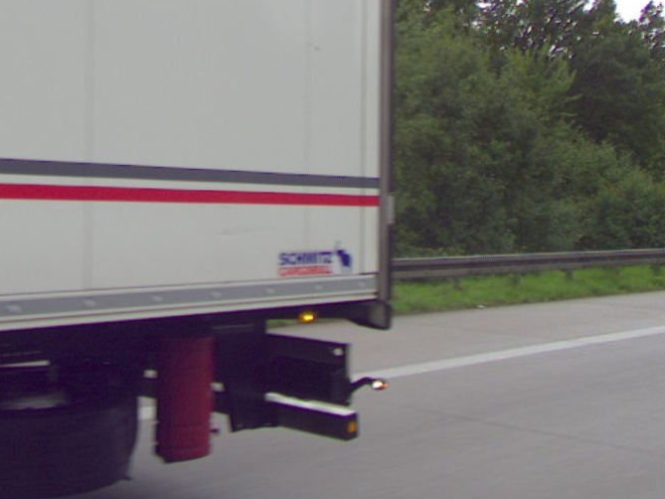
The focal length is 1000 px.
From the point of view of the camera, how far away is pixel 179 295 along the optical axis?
12.0ft

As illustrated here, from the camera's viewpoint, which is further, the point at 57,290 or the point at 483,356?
the point at 483,356

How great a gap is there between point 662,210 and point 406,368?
80.9ft

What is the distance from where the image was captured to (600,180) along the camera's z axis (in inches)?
1486

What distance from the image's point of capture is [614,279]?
20835 mm

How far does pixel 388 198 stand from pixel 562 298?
4.38m

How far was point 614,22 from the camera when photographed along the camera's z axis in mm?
78525

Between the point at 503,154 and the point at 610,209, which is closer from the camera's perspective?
the point at 503,154

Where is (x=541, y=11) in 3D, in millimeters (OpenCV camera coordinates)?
(15345, -17387, 79785)

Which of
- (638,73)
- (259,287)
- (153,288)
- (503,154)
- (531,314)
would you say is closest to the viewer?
(153,288)

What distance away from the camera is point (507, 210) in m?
28.5

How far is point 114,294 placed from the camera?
3333 millimetres

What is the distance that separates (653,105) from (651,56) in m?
4.57

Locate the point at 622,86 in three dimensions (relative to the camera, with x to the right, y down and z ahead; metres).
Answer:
(20.25, -11.46, 77.41)

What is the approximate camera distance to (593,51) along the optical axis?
76232mm

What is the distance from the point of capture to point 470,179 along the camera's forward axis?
88.5 feet

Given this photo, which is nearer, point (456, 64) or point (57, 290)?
point (57, 290)

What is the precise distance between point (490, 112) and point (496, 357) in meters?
17.8

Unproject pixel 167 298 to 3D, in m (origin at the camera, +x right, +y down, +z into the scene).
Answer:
(-0.60, 0.17, 3.62)

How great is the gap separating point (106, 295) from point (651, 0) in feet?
287

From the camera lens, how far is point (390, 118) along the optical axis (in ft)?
80.7

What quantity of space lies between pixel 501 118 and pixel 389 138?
498 cm

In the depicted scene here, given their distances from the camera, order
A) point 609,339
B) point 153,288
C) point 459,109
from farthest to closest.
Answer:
point 459,109 → point 609,339 → point 153,288
